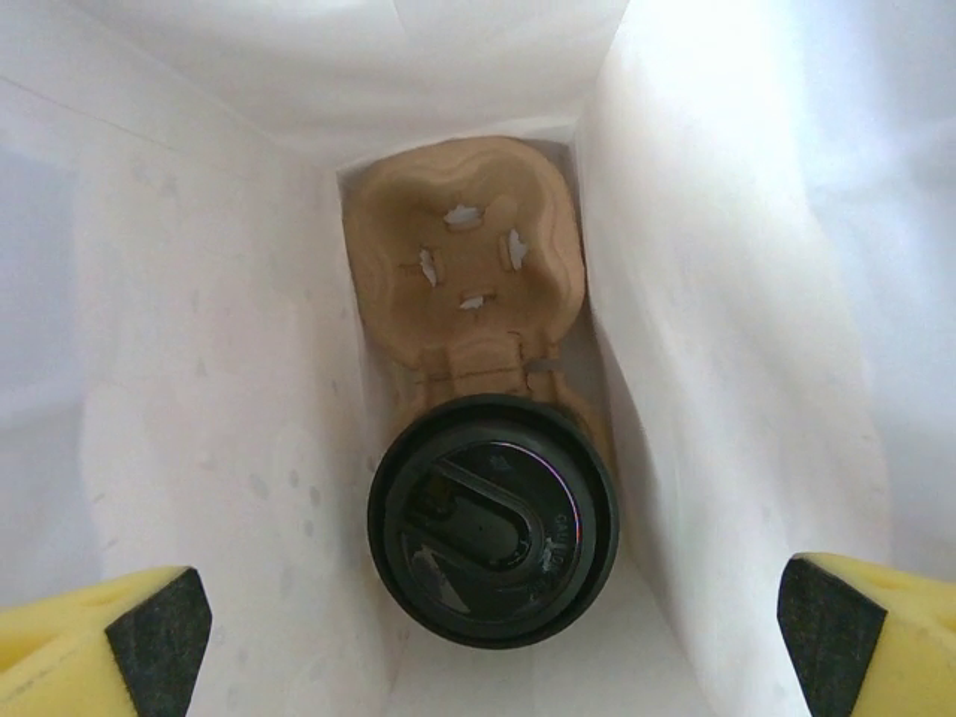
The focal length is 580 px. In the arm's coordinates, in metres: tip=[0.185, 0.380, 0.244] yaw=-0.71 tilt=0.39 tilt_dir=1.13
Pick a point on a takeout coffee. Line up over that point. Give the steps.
Takeout coffee: at (493, 519)
Where the gripper would land: (523, 451)
Offset right in the picture: about -0.010 m
Offset up in the picture: about -0.022 m
Picture right, in the arm's axes = (cos(yaw), sin(yaw)) = (cos(-0.71), sin(-0.71)) = (0.758, -0.652)
Picture up, in the arm's axes = (-sin(yaw), cos(yaw)) = (0.652, 0.758)
Move = offset right * picture right + offset up * picture up = -0.010 * (0.758, -0.652) + (-0.022) * (0.652, 0.758) = (-0.022, -0.010) m
Goal = tip + move = (0.185, 0.380) + (-0.022, -0.010) = (0.163, 0.370) m
Distance to move = sqrt((-0.022)^2 + (-0.010)^2) = 0.024 m
Lined up to begin with (within 0.02 m)? 0.024 >= 0.02, so no
